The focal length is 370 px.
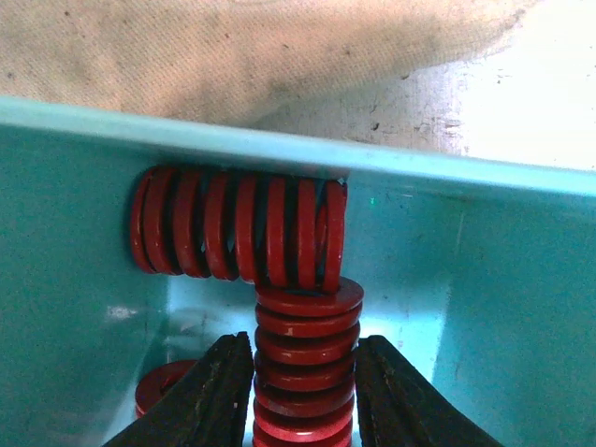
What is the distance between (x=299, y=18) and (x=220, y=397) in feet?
0.273

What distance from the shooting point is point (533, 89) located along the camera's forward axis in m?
0.108

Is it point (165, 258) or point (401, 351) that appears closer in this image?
point (165, 258)

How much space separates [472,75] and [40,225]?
11.6 centimetres

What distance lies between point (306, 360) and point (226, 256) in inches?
1.23

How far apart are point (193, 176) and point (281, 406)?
60 millimetres

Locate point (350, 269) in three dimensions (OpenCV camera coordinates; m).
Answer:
(0.017, 0.015, 0.116)

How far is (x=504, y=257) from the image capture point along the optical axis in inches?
3.55

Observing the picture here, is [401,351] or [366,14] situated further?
[401,351]

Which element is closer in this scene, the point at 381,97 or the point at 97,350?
the point at 97,350

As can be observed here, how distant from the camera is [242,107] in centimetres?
9.0

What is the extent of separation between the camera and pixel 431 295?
116 mm

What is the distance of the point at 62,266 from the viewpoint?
0.071 m

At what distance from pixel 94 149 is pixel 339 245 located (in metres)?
0.056

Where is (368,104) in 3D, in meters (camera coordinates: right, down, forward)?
(0.021, -0.036, 0.111)

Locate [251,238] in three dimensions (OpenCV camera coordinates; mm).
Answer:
(-11, 4, 85)

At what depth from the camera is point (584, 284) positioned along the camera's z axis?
0.066m

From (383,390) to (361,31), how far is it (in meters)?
0.079

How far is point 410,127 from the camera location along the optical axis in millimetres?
111

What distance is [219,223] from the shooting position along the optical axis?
0.085m

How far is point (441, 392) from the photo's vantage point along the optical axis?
114 mm
